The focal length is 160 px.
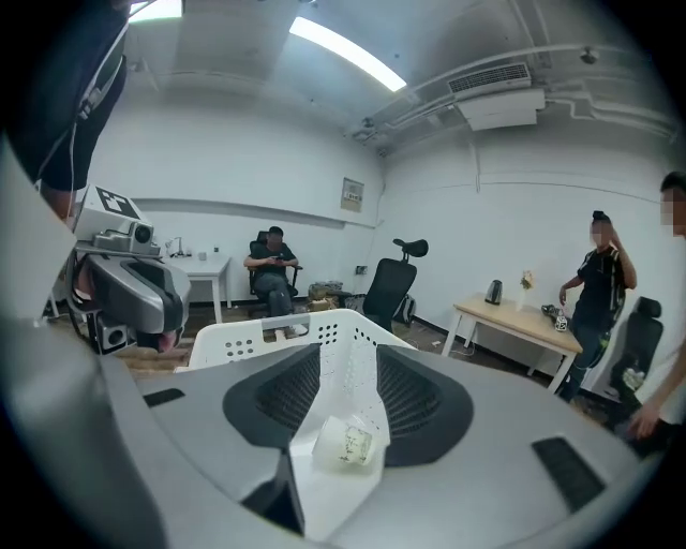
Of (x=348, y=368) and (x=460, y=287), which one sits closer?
(x=348, y=368)

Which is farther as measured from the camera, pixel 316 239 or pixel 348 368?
pixel 316 239

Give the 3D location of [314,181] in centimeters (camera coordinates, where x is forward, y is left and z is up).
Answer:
(241.1, 49.7, 144.3)

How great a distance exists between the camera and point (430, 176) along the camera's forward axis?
2.212 m

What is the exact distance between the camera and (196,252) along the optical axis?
1777 millimetres

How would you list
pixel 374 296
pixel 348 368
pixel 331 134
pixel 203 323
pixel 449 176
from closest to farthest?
pixel 348 368, pixel 374 296, pixel 203 323, pixel 449 176, pixel 331 134

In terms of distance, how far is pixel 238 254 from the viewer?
211.2 centimetres

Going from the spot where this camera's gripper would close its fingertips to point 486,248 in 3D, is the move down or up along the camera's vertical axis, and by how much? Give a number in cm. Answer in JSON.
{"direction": "up", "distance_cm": 33.5}

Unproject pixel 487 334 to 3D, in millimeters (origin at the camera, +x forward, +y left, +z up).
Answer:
(1655, -1878, -840)

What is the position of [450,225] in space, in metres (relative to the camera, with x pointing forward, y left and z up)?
(2.032, -1.505, 0.642)

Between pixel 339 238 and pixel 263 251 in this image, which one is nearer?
pixel 263 251

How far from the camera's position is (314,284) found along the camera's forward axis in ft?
9.385

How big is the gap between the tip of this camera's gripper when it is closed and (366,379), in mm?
226

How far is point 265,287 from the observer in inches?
66.60

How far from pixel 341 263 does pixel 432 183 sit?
211.1cm

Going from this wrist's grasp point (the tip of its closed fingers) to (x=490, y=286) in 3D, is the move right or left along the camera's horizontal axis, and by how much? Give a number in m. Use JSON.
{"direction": "right", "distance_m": 1.432}

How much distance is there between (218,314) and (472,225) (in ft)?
10.193

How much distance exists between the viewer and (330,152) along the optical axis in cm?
241.2

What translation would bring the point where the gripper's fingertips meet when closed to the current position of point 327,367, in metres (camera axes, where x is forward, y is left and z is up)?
(0.194, 0.029, -0.144)

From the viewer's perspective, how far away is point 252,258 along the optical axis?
1948mm

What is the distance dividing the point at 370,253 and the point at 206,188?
3.091 metres

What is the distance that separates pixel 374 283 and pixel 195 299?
252.8 cm

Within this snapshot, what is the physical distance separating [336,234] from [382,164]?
1.860 m

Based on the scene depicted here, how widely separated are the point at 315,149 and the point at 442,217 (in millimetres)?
2260

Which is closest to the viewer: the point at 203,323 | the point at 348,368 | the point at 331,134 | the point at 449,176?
the point at 348,368

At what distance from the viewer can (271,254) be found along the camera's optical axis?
211.3 cm

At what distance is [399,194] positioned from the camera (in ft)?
9.126
